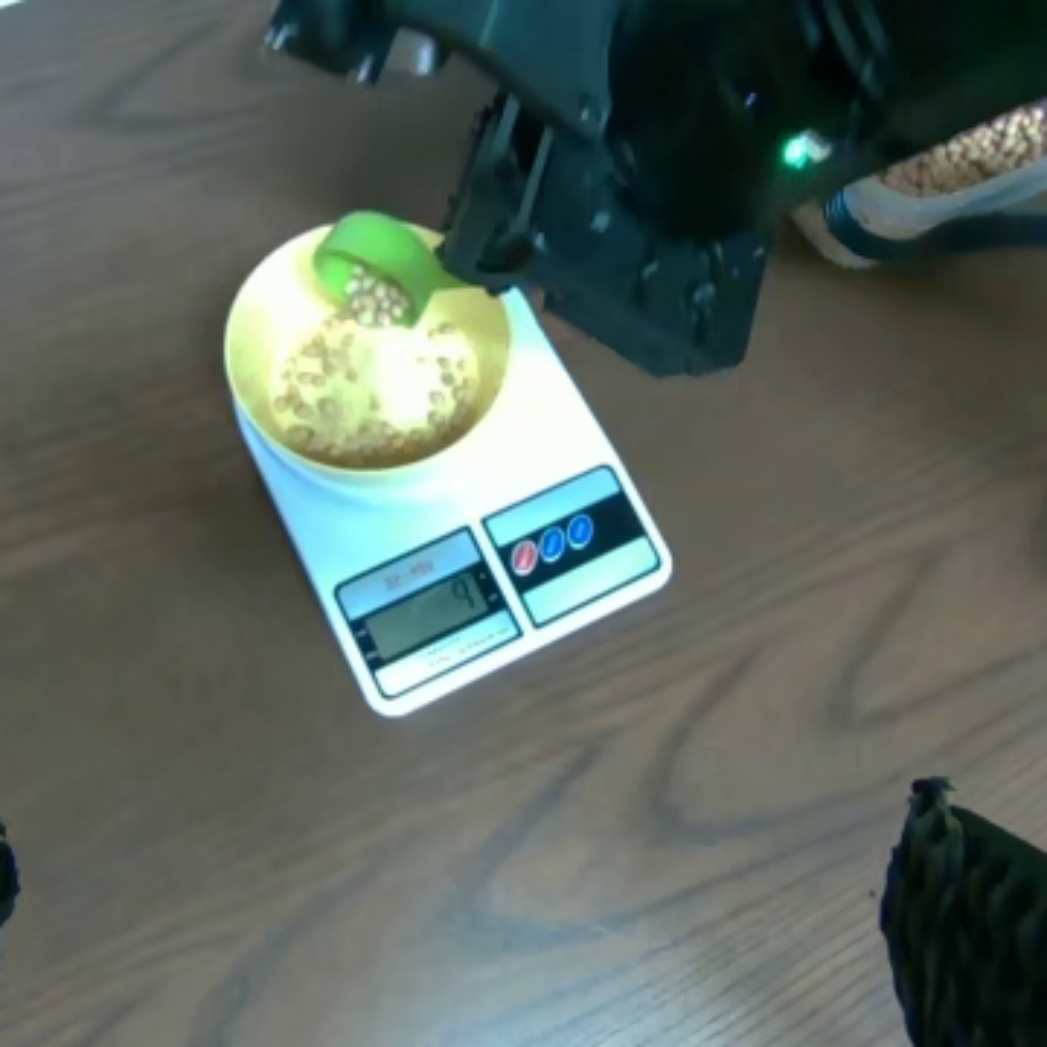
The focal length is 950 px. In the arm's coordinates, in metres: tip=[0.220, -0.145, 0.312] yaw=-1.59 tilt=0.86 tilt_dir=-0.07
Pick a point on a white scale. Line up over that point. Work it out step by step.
White scale: at (466, 565)
Going straight down, the gripper lands at: (414, 905)
Error right in the image ≈ 0.019 m
Error up in the image ≈ 0.140 m
Image right, in the arm's axes = (cos(yaw), sin(yaw)) = (cos(-1.59), sin(-1.59)) = (-0.019, -1.000)
Image up, in the arm's axes = (-sin(yaw), cos(yaw)) = (1.000, -0.019)
Move = error right × image right + error up × image up = 0.019 × (-0.019, -1.000) + 0.140 × (1.000, -0.019) = (0.140, -0.022) m
Goal = tip + move = (0.220, -0.145) + (0.140, -0.022) = (0.360, -0.167) m
Length of the move = √(0.140² + (-0.022)²) = 0.142 m
Lined up before the move (within 0.02 m)? 0.142 ≥ 0.02, so no
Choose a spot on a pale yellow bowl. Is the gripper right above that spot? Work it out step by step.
Pale yellow bowl: at (280, 309)
Going straight down, the gripper lands at: (414, 905)
Error right in the image ≈ -0.066 m
Error up in the image ≈ 0.243 m
Image right, in the arm's axes = (cos(yaw), sin(yaw)) = (cos(-1.59), sin(-1.59)) = (-0.019, -1.000)
Image up, in the arm's axes = (-sin(yaw), cos(yaw)) = (1.000, -0.019)
Move = error right × image right + error up × image up = -0.066 × (-0.019, -1.000) + 0.243 × (1.000, -0.019) = (0.244, 0.061) m
Goal = tip + move = (0.220, -0.145) + (0.244, 0.061) = (0.464, -0.084) m
Length of the move = √(0.244² + 0.061²) = 0.252 m
Lined up (within 0.02 m)? 0.252 ≥ 0.02, so no
